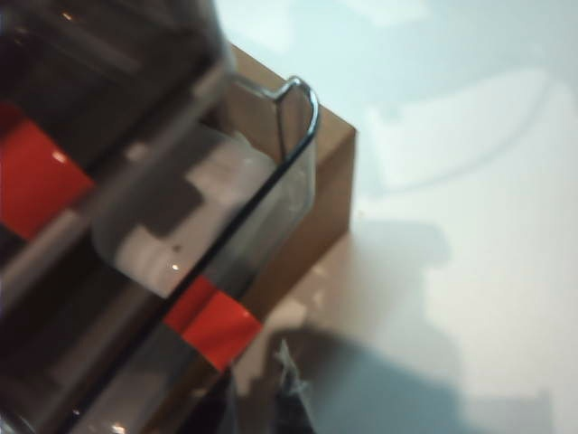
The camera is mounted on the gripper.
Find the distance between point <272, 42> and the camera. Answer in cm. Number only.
32.7
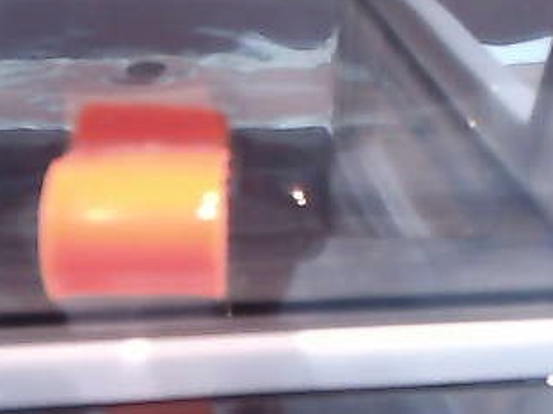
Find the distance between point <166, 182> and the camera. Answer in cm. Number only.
7.3
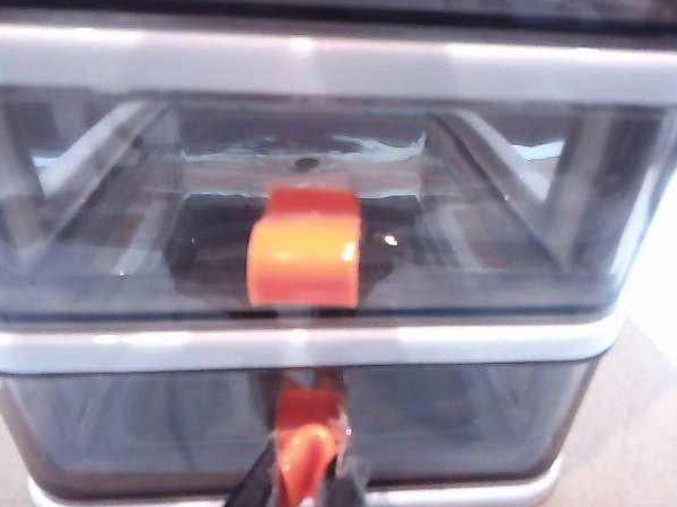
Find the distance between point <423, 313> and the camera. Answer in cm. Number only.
10.2
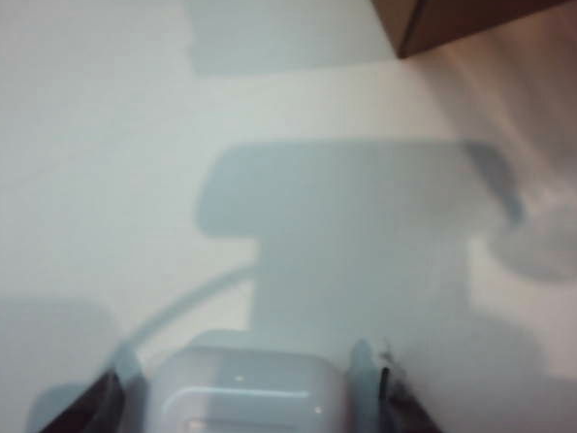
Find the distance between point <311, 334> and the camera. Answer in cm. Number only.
10.8
